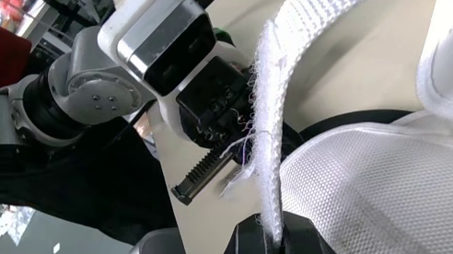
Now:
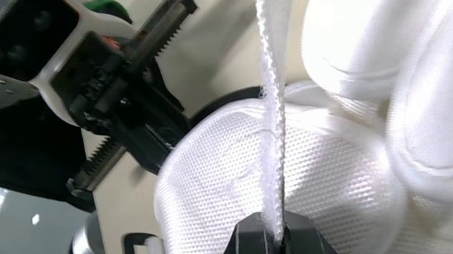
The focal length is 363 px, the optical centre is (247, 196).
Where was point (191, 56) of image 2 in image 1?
hidden
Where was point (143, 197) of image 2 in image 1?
[233, 211]
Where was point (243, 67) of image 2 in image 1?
[336, 95]
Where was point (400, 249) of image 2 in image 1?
out of view
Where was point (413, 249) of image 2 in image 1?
out of view
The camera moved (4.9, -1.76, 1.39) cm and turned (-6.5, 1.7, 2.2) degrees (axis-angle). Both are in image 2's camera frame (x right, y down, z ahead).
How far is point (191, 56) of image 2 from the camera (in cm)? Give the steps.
Match in image 1: hidden, so can't triangulate
Depth ~ 24.1 cm
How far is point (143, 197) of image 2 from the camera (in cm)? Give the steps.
Match in image 1: (233, 211)
Lens distortion: small
With the camera's turn undone = (233, 211) rotated by (6.5, -1.7, -2.2) degrees = (222, 170)
Disparity in x = 222 - 143 = 79 px
Pixels from centre = 222 - 247 = -25 px
Depth = (focal length * move right - pixels from centre * move ahead) / disparity = (363 * 4.9 - (-25) * 1.39) / 79 = (1778.7 - (-34.75)) / 79 = 1813.45 / 79 = 23.0 cm
